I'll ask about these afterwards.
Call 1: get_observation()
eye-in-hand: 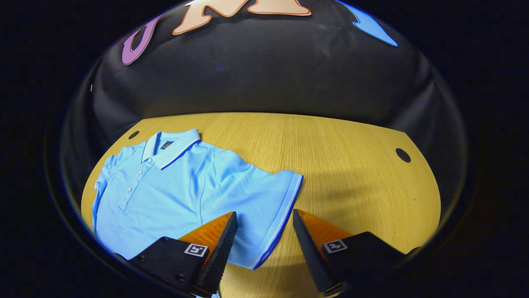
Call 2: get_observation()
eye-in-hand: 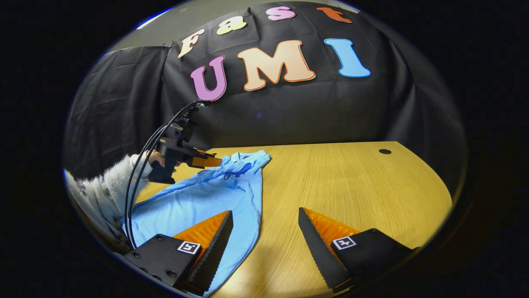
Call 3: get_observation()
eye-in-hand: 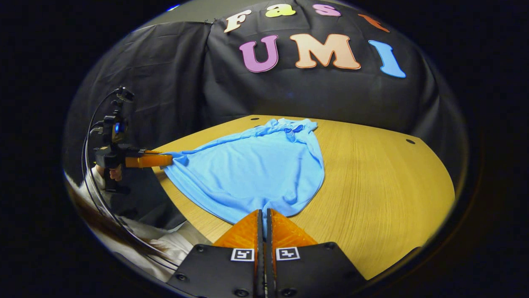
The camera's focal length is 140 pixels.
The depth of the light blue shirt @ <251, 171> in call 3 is 29.0 cm.
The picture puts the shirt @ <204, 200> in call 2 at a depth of 30.4 cm.
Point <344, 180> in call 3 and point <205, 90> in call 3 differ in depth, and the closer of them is point <344, 180> in call 3.
